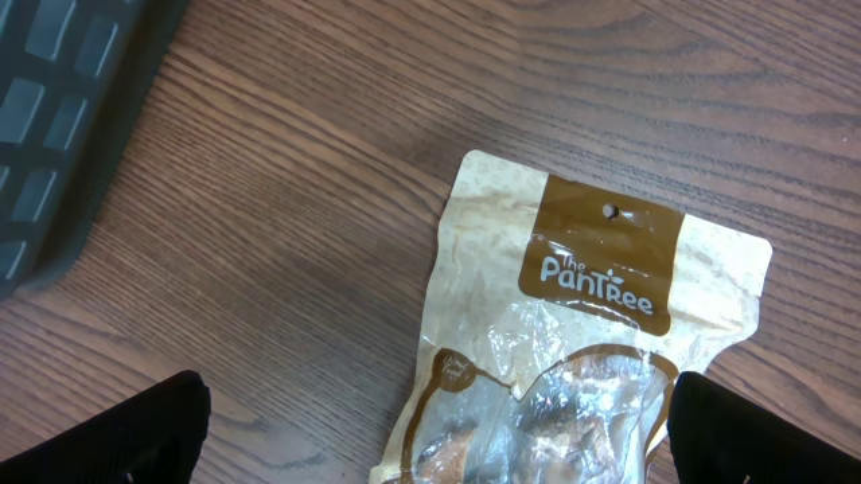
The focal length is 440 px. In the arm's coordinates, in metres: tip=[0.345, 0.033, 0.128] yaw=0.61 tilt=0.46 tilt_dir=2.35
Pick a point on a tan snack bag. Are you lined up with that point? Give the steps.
Tan snack bag: pixel (591, 351)
Where the gripper would land: (450, 311)
Offset right in the image ≈ 0.064 m
Offset up in the image ≈ -0.015 m
Image right, in the arm's axes = (cos(yaw), sin(yaw)) = (cos(0.61), sin(0.61)) = (0.820, 0.573)
Image up, in the arm's axes = (-sin(yaw), cos(yaw)) = (-0.573, 0.820)
Move = offset right × image right + offset up × image up = 0.064 × (0.820, 0.573) + (-0.015) × (-0.573, 0.820) = (0.061, 0.024) m
Target = tip + move = (0.345, 0.033) + (0.061, 0.024) = (0.406, 0.057) m
Length of the move = √(0.061² + 0.024²) = 0.066 m
Lined up (within 0.02 m)? 0.066 ≥ 0.02, so no
